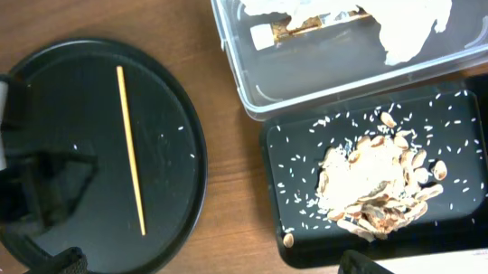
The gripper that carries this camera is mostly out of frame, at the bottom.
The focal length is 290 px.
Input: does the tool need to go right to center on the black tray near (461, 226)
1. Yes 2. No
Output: 1
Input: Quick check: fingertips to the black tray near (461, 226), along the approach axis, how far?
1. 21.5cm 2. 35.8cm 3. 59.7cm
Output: 1
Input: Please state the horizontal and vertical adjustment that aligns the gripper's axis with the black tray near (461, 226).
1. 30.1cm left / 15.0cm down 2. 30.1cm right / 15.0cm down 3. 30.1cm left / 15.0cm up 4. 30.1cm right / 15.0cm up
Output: 2
